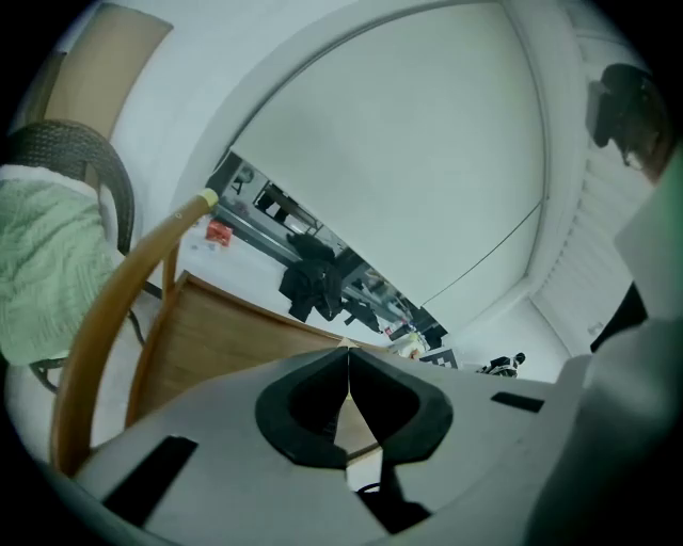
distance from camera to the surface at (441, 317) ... 175.8 centimetres
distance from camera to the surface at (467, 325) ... 230.6 centimetres
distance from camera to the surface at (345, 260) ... 111.9 centimetres
